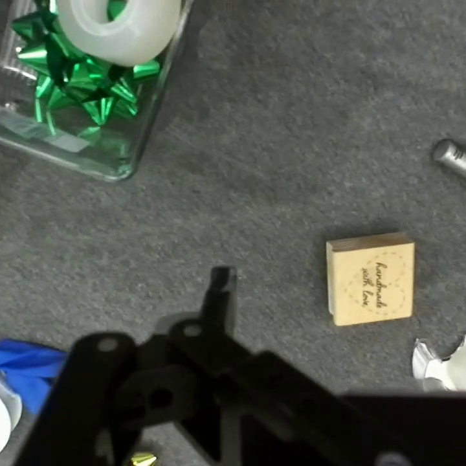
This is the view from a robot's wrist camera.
The brown block at column 369, row 259 measures 5.3 cm across.
Seen from the camera, the tape roll at column 125, row 41 lies at a depth of 20.5 cm.
